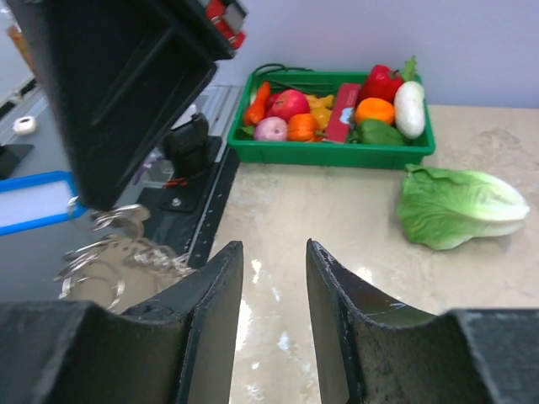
Which of the green lettuce leaf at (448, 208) or the blue plastic key tag at (34, 201) would come nearer the other if slid rightward in the camera's view?
the blue plastic key tag
A laser rangefinder at the camera fires one pulse that strikes both the green lettuce leaf and the blue plastic key tag at (34, 201). Does the reflection off the green lettuce leaf come back earlier?
no
Suppose the lens is sharp at the distance of the blue plastic key tag at (34, 201). Is the green lettuce leaf blurry from being in front of the focus or behind the focus?
behind the focus
If someone looked at this image through the back of the sheet, on which side of the blue plastic key tag at (34, 201) would they see the green lettuce leaf, left or right?
left
